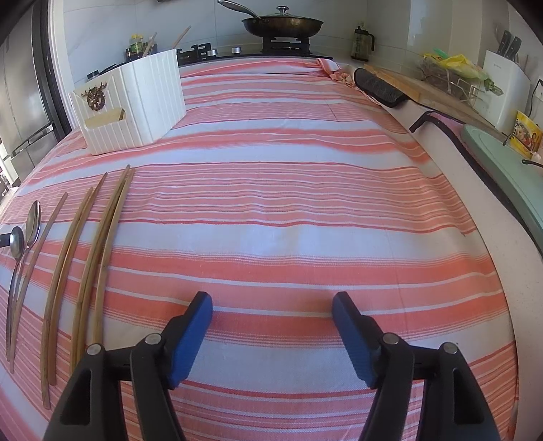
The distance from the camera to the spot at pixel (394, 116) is 290 mm.
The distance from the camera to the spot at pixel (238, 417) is 72 mm.
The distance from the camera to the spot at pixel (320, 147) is 227 mm.
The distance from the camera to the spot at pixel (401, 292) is 115 mm.
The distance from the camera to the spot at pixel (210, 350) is 97 mm.
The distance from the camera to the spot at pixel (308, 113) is 295 mm.
